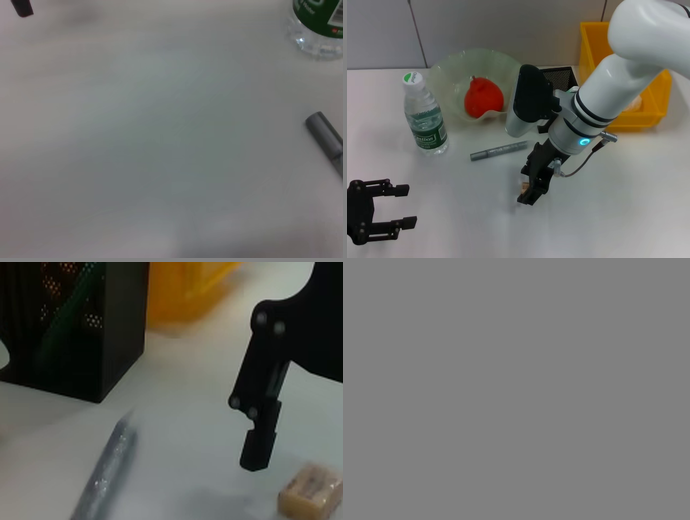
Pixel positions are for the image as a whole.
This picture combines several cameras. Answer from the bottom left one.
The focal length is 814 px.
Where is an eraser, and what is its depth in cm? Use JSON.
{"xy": [311, 494], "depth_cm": 38.1}
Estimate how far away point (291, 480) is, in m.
0.409
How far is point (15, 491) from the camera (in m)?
0.380
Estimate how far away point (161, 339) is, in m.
0.537
